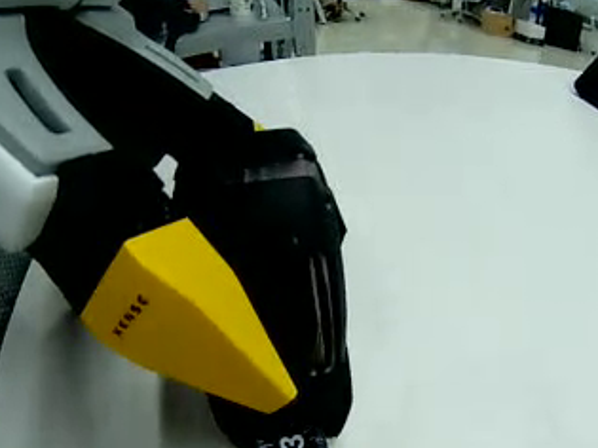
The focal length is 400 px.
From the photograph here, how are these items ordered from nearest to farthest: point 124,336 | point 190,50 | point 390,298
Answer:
point 124,336 < point 390,298 < point 190,50

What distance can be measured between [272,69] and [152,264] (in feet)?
1.336

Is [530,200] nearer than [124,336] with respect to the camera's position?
No

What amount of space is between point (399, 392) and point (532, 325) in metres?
0.074

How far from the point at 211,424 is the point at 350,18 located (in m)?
4.564

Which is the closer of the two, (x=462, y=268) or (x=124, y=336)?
(x=124, y=336)

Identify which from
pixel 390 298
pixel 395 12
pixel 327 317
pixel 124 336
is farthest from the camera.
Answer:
pixel 395 12

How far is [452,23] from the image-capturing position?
3.952m

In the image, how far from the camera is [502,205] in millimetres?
227

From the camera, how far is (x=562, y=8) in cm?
350.3

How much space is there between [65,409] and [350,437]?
0.119 metres

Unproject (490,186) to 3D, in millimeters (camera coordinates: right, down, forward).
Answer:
(124, -28, 242)

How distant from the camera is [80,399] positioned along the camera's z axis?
0.141m

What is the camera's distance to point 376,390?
14.1 cm

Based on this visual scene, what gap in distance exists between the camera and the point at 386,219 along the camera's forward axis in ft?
0.719

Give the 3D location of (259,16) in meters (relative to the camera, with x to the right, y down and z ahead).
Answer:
(-0.101, -0.559, 0.971)

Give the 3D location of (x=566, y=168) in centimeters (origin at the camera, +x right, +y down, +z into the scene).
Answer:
(20.7, -5.3, 26.5)

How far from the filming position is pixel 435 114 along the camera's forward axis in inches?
12.84

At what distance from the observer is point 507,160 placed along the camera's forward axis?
268mm

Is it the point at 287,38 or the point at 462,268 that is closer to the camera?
the point at 462,268

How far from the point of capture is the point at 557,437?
0.117 m

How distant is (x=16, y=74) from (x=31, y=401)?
0.462ft

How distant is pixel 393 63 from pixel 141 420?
438 millimetres
